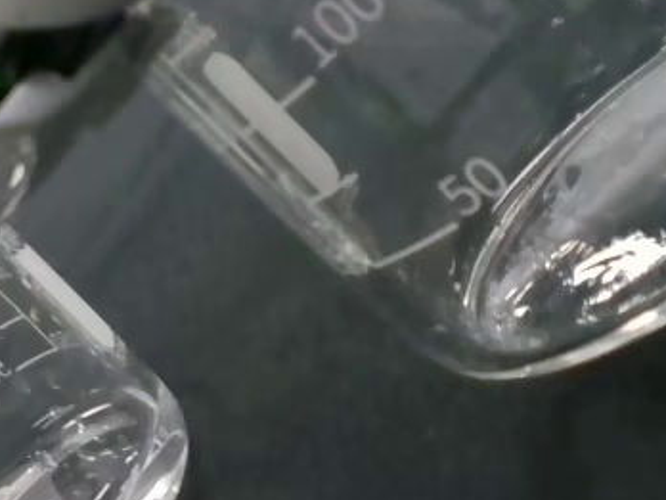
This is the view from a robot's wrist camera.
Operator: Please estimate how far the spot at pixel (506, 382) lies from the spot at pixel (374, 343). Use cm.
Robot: Roughly 3.2 cm in a straight line.
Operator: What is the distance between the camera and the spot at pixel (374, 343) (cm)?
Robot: 17.3 cm from the camera.
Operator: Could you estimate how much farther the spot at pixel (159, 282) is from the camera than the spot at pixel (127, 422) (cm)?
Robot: It's 7.5 cm farther away.
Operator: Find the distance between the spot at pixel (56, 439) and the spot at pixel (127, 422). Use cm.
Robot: They're about 1.2 cm apart.
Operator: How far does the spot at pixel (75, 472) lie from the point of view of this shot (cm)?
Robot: Looks like 17.1 cm.
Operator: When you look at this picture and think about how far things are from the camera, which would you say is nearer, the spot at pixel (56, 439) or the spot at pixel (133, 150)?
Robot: It looks like the spot at pixel (56, 439) is nearer.
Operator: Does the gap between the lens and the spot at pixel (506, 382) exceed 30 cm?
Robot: nope
